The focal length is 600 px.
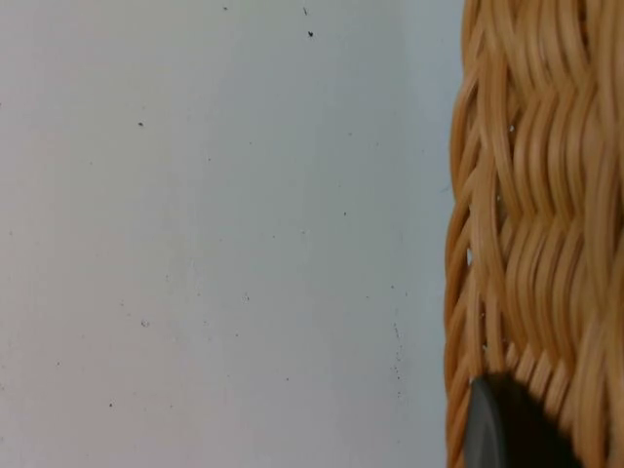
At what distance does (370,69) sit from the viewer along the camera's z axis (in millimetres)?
318

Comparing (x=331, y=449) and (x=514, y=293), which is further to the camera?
(x=331, y=449)

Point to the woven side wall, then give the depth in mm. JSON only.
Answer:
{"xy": [531, 224], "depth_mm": 106}

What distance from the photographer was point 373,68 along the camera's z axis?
32.0 cm

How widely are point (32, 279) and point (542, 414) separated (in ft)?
0.665

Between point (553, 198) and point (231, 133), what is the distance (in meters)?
0.195

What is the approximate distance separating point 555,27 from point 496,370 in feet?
0.203

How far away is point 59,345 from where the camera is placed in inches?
9.46

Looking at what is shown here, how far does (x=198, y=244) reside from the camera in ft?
0.880

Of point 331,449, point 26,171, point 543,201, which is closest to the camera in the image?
point 543,201

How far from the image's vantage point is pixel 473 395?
0.116 m

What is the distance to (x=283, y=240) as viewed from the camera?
289mm

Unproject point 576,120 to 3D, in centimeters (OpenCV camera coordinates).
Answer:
(4.3, -2.0, 9.9)

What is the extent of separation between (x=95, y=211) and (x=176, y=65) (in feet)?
0.241

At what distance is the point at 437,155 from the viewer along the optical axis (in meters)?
0.340

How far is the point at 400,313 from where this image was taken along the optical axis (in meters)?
0.328

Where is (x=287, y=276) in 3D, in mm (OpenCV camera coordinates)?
(-14, 15, 290)

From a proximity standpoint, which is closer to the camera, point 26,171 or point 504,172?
point 504,172
